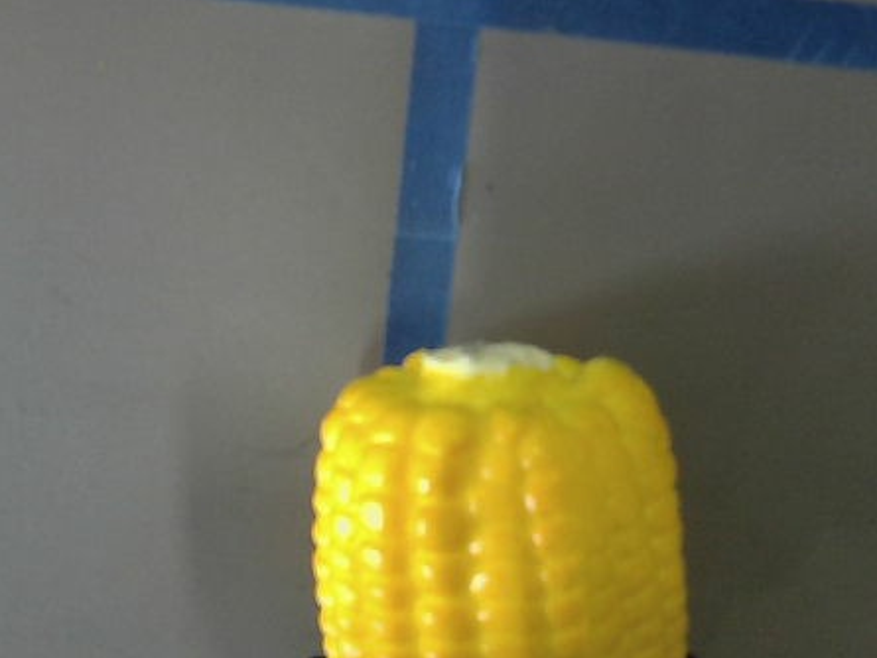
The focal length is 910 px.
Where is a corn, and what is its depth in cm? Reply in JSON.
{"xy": [497, 564], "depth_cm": 11.0}
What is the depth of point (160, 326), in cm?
14.8
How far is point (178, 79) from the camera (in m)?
0.140
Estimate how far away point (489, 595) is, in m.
0.110
